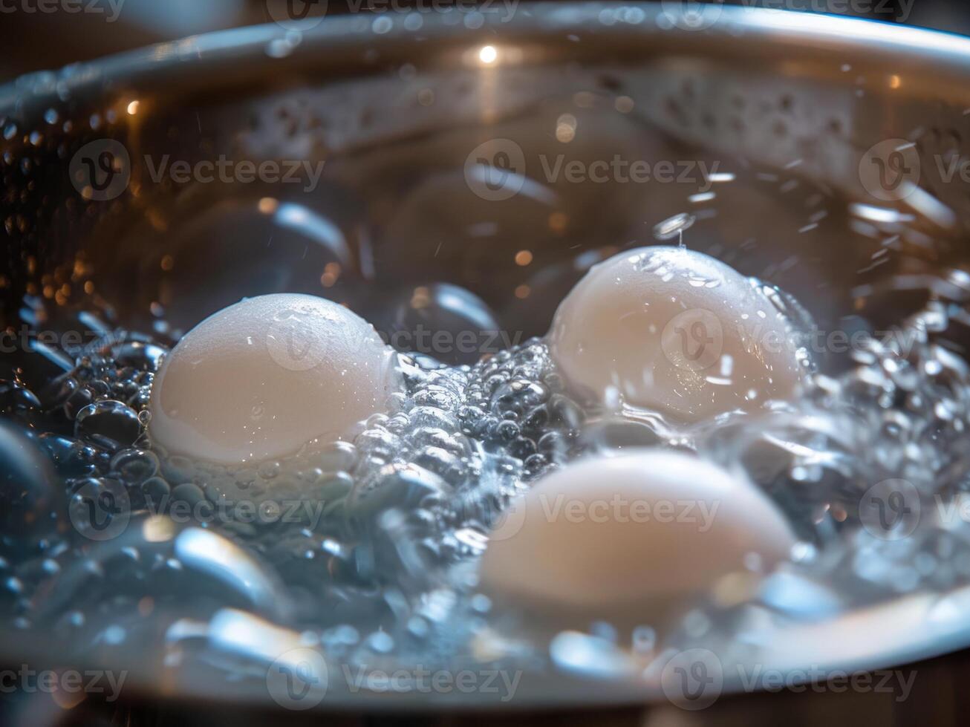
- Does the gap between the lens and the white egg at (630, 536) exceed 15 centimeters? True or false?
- true
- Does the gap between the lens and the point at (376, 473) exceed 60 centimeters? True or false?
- false
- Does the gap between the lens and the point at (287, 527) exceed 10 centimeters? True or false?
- true
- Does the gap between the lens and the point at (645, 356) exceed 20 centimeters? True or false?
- true
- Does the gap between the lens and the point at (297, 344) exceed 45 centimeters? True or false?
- false
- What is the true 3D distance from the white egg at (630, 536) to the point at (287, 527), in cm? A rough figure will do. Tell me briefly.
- The distance separating the white egg at (630, 536) and the point at (287, 527) is roughly 8 centimeters.
